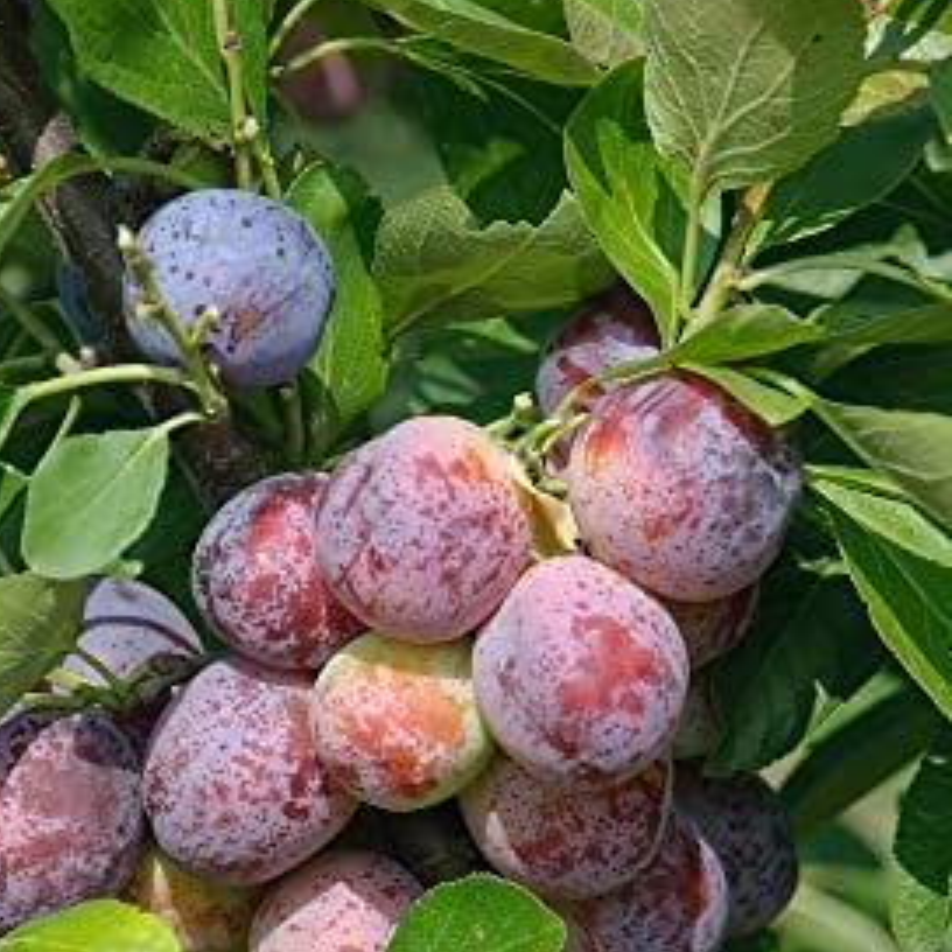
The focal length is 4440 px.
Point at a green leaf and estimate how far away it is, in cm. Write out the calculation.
Position in the image: (628, 190)
Endpoints: (600, 82), (670, 337)
Size in pixels = sqrt((670 - 600)**2 + (337 - 82)**2) = 264 px
Physical size ~ 4.9 cm
Distance = focal length * physical size / size in pixels = 4440 * 4.9 / 264 = 82.4 cm
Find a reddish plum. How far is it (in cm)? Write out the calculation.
Position in the image: (582, 673)
Endpoints: (547, 561), (610, 778)
Size in pixels = sqrt((610 - 547)**2 + (778 - 561)**2) = 226 px
Physical size ~ 4.0 cm
Distance = focal length * physical size / size in pixels = 4440 * 4.0 / 226 = 78.6 cm
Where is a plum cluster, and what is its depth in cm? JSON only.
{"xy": [425, 719], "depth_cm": 79.9}
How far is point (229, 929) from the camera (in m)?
0.840
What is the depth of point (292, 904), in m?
0.825
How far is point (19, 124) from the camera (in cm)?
84.2
